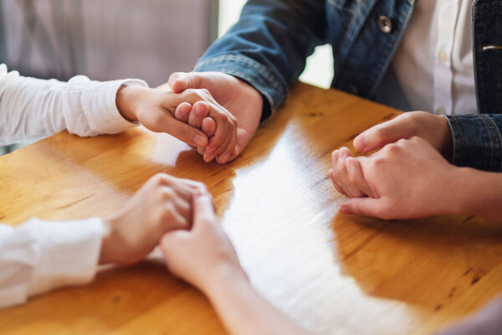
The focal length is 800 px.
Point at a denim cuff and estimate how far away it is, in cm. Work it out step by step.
Position in the image: (250, 77)
Opposite edges: (203, 59), (285, 99)
Apparent size = sqrt((285 - 203)**2 + (99 - 59)**2) = 91 px
True size ~ 13.1 cm
Depth = focal length * true size / apparent size = 800 * 13.1 / 91 = 115.2 cm
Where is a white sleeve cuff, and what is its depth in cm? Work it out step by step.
Position in the image: (64, 253)
Opposite edges: (28, 289), (99, 219)
Apparent size = sqrt((99 - 28)**2 + (289 - 219)**2) = 100 px
True size ~ 10.1 cm
Depth = focal length * true size / apparent size = 800 * 10.1 / 100 = 80.8 cm
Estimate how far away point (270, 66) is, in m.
1.180
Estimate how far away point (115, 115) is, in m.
1.034
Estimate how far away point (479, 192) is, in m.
0.897
